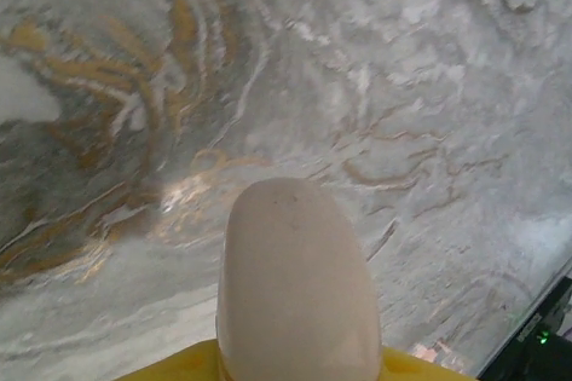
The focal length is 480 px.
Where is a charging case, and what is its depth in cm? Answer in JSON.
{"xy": [298, 301], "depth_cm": 6.1}
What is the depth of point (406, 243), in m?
0.211
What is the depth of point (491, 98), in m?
0.219
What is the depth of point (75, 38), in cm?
8.8
